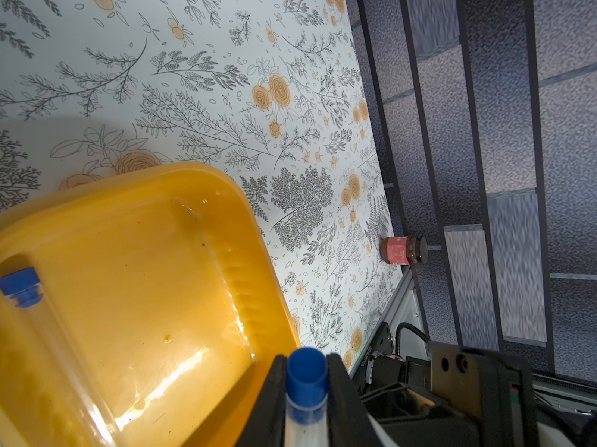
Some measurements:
Depth-wise, which is further back, the spot at (455, 95) or the held tube at (305, 419)? The spot at (455, 95).
Compute the norm of the vector from the tray tube at (21, 290) to the held tube at (305, 419). A rough figure will do. Approx. 18 centimetres.
Work out how far the spot at (9, 316) is from the spot at (160, 24). A rough figure will do. Approx. 24 centimetres.
Tell me the distance from the viewpoint to the tray tube at (21, 290). A rough figure will do. Approx. 15 centimetres.
